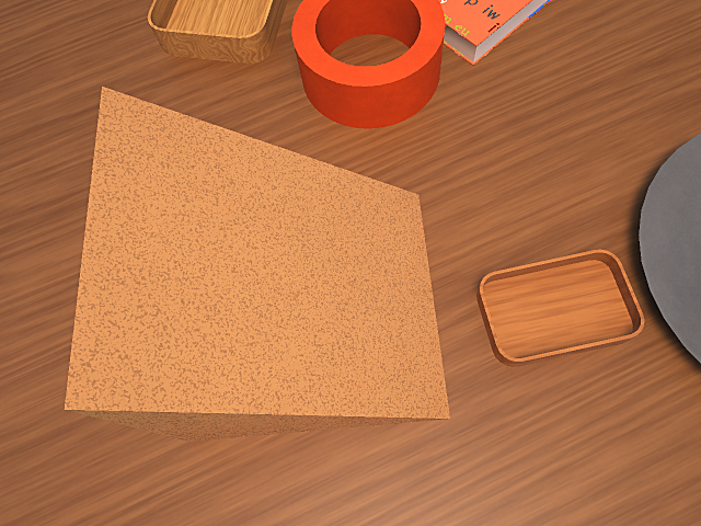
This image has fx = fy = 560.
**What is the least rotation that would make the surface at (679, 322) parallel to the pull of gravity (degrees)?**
73

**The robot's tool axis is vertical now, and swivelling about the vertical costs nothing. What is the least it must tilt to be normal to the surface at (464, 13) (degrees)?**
0

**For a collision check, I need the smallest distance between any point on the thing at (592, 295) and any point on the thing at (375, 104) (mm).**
141

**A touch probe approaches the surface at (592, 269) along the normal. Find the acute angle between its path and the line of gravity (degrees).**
0

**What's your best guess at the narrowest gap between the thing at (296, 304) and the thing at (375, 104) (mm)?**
61

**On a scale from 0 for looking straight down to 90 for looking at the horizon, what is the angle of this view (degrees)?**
23

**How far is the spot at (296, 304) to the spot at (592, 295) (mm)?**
195

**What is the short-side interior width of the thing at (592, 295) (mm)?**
55

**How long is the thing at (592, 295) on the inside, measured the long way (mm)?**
88

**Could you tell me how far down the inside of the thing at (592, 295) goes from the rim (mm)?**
13

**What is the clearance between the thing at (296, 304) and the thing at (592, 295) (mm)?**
28

